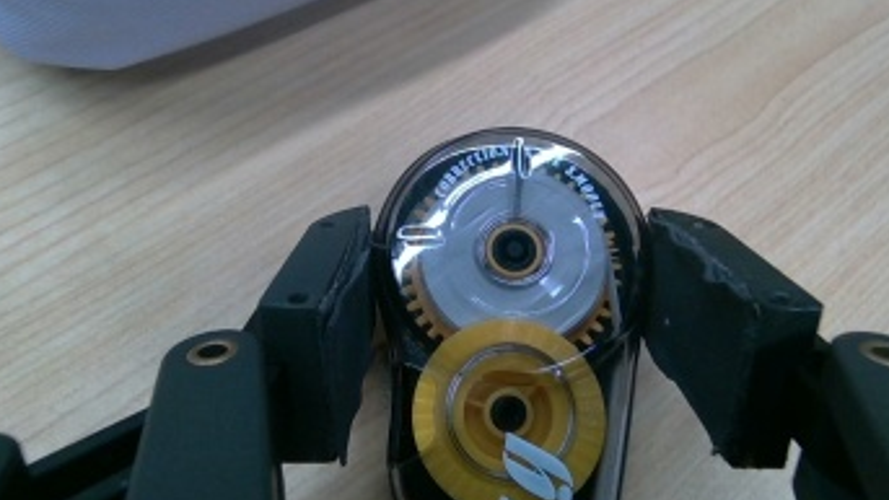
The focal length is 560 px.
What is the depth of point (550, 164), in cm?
9.2
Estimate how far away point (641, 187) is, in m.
0.128
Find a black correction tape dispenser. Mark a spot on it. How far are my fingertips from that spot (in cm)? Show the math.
Where the fingertips would meet: pixel (504, 253), depth ≈ 11.2 cm
Black correction tape dispenser: pixel (509, 237), depth ≈ 8.8 cm
Forward = object depth - fingertip depth = 8.8 - 11.2 = -2.4 cm
Right of the fingertips ≈ -0.1 cm
Down from the fingertips ≈ -0.3 cm
Straight-line distance = √(forward² + right² + down²) = √((-2.4)² + (-0.1)² + (-0.3)²) = 2.4 cm
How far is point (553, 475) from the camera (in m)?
0.075
